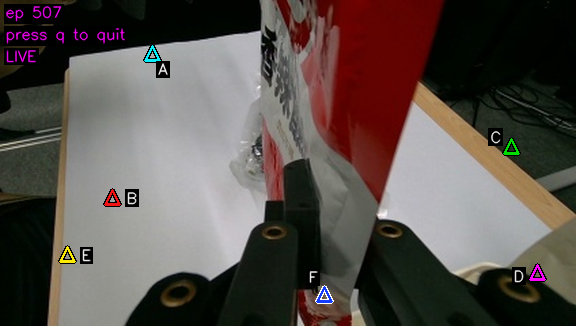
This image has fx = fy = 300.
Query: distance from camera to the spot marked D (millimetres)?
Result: 221 millimeters
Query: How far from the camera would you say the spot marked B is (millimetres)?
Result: 334 millimeters
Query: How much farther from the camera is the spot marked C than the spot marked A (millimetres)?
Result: 886 millimeters
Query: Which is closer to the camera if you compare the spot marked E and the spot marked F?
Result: the spot marked F
